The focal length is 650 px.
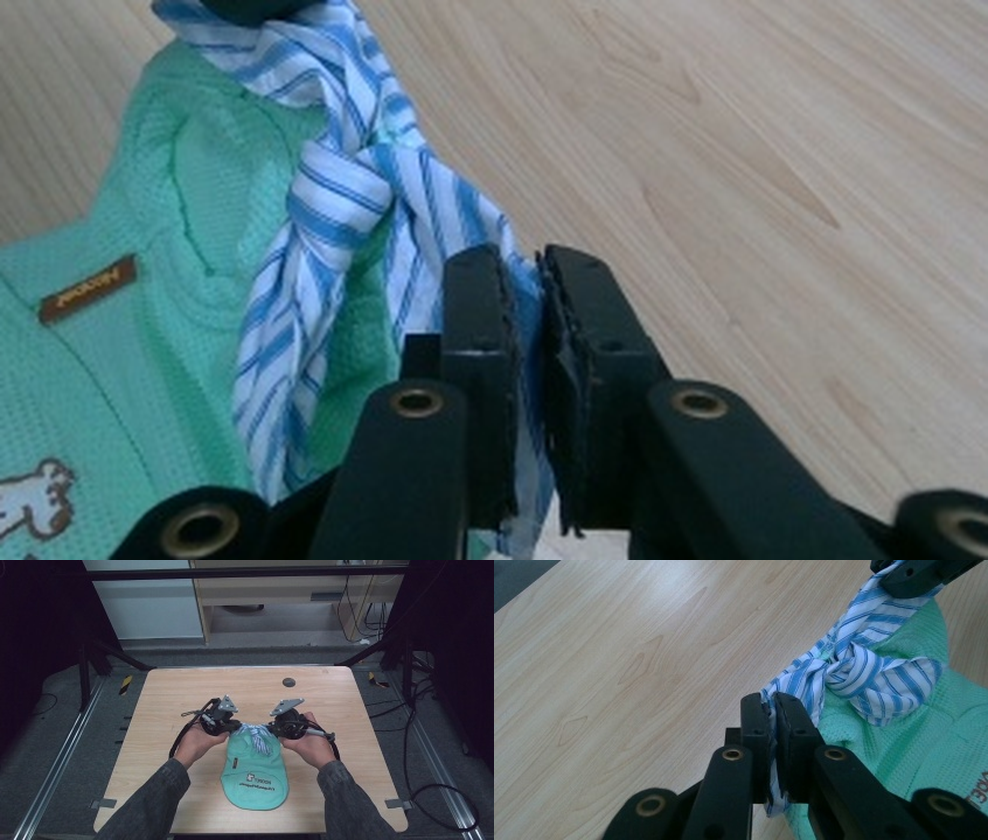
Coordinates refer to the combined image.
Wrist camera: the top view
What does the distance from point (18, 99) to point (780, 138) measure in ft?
0.94

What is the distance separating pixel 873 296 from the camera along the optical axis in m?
0.23

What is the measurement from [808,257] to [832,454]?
6.9 cm

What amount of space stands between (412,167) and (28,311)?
0.508 feet

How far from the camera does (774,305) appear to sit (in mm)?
225

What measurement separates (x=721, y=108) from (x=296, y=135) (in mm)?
181

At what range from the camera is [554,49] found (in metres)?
0.26

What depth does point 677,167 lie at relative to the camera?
9.59 inches

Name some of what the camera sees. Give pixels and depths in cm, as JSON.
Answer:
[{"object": "small brown label", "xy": [87, 290], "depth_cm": 19.0}]

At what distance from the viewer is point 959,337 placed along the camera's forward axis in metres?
0.23

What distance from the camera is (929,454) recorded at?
0.21 meters

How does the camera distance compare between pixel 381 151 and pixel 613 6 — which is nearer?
pixel 381 151

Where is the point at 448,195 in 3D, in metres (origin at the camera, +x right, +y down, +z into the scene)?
(-0.007, -0.013, 0.101)

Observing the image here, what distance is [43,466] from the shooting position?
0.17 m

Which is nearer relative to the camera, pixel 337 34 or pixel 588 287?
pixel 588 287

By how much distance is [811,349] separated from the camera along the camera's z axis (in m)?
0.22

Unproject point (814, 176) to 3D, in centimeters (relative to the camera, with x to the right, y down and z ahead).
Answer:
(12.2, -3.9, 25.0)

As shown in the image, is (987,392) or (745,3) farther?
(745,3)
